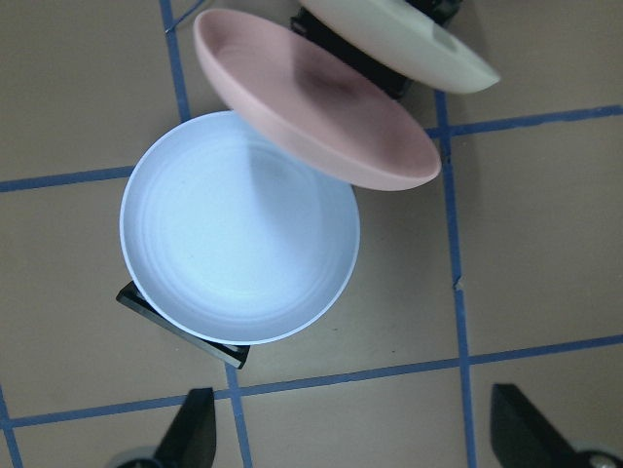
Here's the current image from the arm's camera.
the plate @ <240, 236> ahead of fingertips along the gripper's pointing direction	264 mm
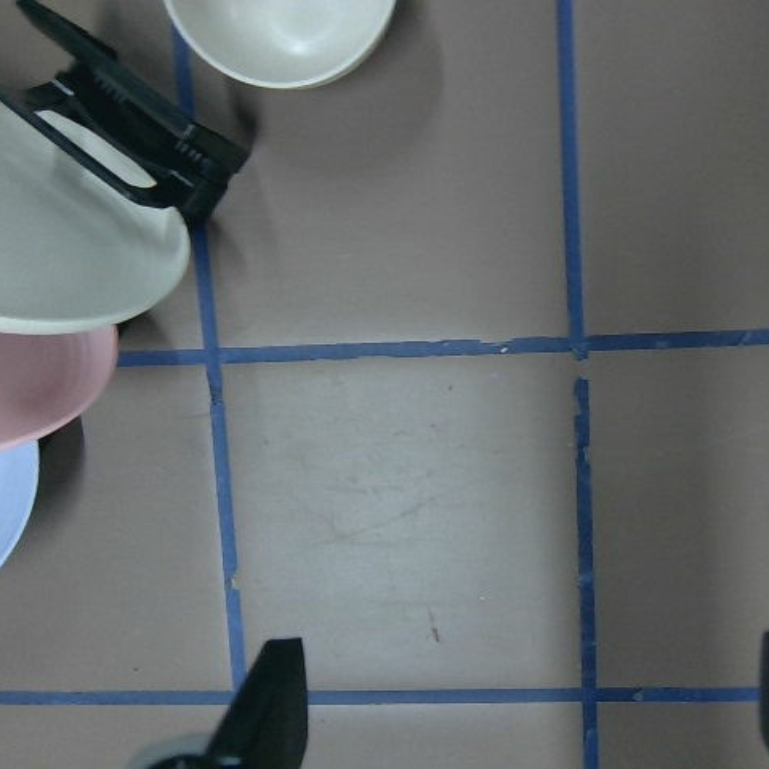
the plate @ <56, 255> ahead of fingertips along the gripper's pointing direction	251 mm
